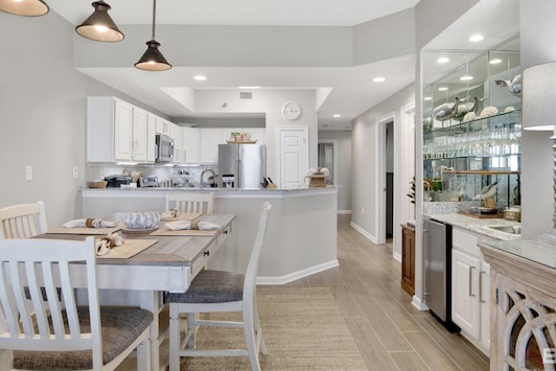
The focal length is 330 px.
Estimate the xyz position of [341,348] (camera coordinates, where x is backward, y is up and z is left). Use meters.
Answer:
(-2.37, -1.15, -0.44)

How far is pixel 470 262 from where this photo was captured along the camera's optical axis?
2.26 m

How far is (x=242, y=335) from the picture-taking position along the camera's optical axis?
255 centimetres

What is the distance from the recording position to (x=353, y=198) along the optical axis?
740cm

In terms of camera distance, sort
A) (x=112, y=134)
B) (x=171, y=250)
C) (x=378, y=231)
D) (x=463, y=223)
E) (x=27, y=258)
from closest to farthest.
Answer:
(x=27, y=258) < (x=171, y=250) < (x=463, y=223) < (x=112, y=134) < (x=378, y=231)

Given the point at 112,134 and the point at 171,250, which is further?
the point at 112,134

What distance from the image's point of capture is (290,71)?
3505 millimetres

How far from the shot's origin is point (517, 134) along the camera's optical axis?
2.37 metres

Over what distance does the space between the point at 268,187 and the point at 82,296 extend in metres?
2.33

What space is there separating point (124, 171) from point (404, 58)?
153 inches

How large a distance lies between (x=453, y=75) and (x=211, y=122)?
4.82 metres

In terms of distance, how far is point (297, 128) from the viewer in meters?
5.98

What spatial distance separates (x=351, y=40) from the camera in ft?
10.9

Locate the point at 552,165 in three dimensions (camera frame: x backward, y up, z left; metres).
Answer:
(-1.61, 0.10, -1.35)

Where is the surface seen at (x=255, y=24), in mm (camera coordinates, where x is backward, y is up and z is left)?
(-3338, 1679, 236)

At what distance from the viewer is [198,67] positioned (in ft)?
11.1

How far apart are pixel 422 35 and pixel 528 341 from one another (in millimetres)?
2544

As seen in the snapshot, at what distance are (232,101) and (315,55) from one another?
9.83ft

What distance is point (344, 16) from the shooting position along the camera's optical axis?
10.2 ft

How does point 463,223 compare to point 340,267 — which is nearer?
point 463,223

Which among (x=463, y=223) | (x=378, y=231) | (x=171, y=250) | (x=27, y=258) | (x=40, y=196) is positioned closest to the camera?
(x=27, y=258)

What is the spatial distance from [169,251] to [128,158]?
9.26 feet

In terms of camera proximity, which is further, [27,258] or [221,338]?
[221,338]
